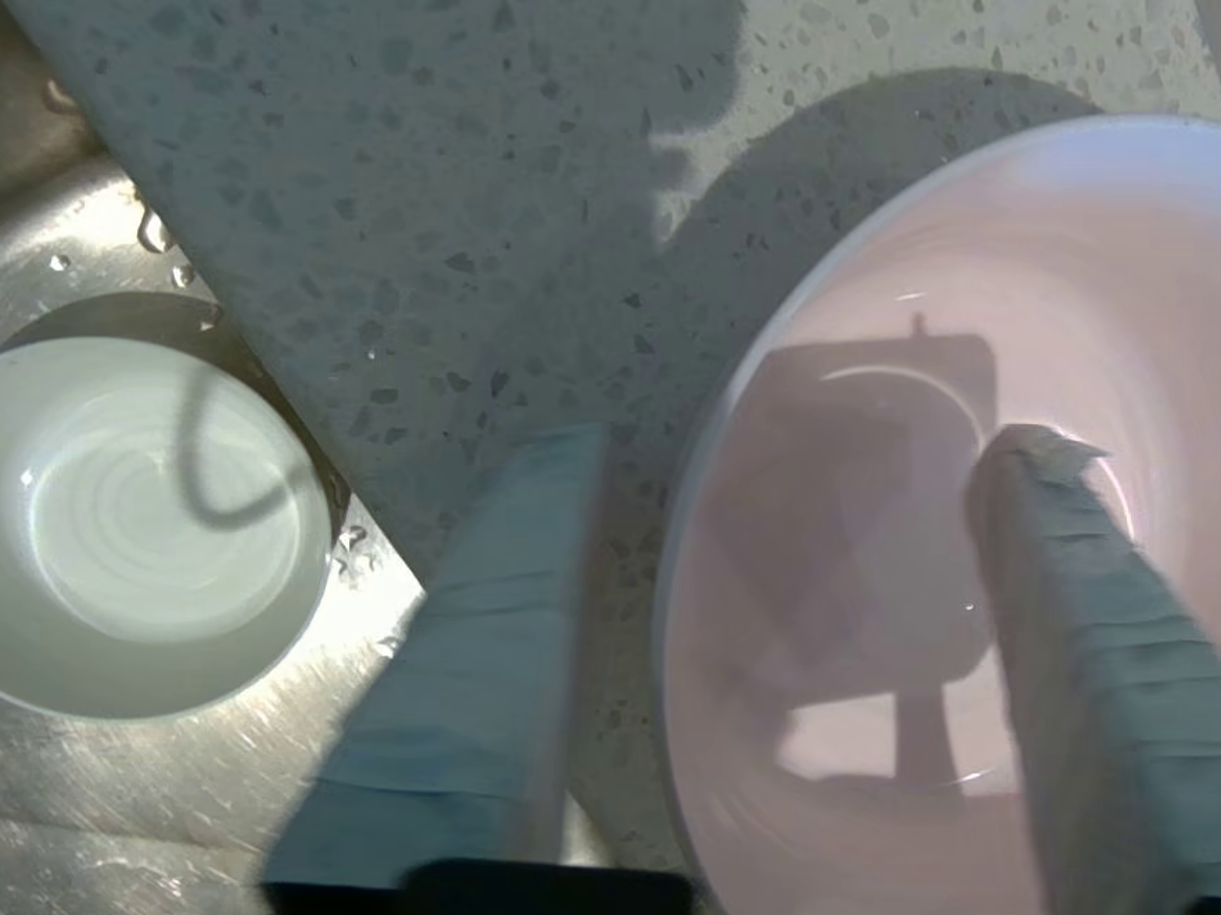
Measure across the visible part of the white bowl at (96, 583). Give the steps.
Actual size ~ 12.6 cm
Edges: (80, 716), (127, 341)
Apparent size = sqrt((127 - 80)**2 + (716 - 341)**2) = 378 px
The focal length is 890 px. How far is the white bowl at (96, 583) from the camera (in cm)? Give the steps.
Depth = focal length * actual size / apparent size = 890 * 12.6 / 378 = 29.7 cm
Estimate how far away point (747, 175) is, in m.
0.143
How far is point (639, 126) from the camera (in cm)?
13.9
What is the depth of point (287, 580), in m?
0.311
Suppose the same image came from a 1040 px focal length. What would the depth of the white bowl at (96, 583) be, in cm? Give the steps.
Depth = focal length * actual size / apparent size = 1040 * 12.6 / 378 = 34.7 cm
